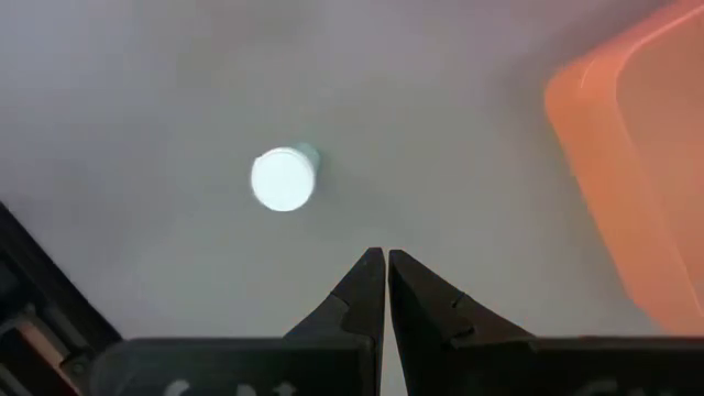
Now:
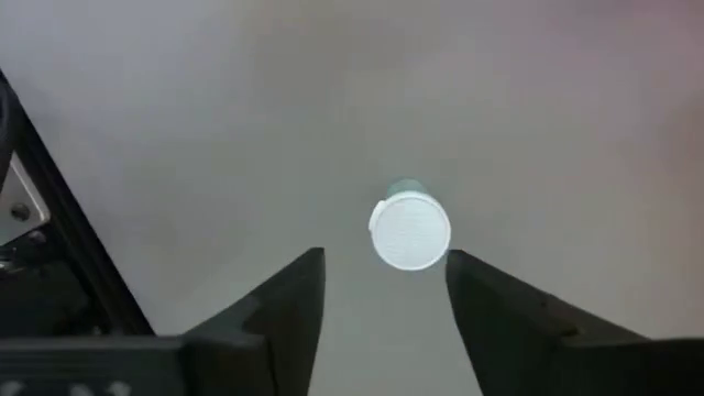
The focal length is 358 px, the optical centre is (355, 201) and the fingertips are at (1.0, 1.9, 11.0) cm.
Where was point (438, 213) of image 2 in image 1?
[303, 164]
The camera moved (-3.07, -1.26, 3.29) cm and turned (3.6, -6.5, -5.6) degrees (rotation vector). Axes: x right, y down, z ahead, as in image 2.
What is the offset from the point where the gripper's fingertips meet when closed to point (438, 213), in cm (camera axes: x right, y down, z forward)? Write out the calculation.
Match in image 1: (303, 164)
Lens distortion: small
With the camera's turn undone = (303, 164) rotated by (-3.6, 6.5, 5.6) degrees = (347, 184)
Parallax in x = 347 - 438 = -91 px
Pixels from centre = 347 - 355 = -8 px
Depth = (focal length × move right - pixels from centre × move ahead) / parallax = (358 × (-3.07) - (-8) × 3.29) / (-91) = (-1099.06 - (-26.32)) / (-91) = -1072.74 / (-91) = 11.8 cm
Right of the camera = (x - centre x) × depth / focal length = (438 - 355) × 11.8 / 358 = 2.7 cm
Down from the camera = (y - centre y) × depth / focal length = (213 - 201) × 11.8 / 358 = 0.4 cm
From the fingertips = (right, down, depth) - fingertips = (2.7, 0.4, 11.8) - (1.0, 1.9, 11.0) = (1.7, -1.5, 0.8) cm
Would closing now pinch that exact spot? maybe
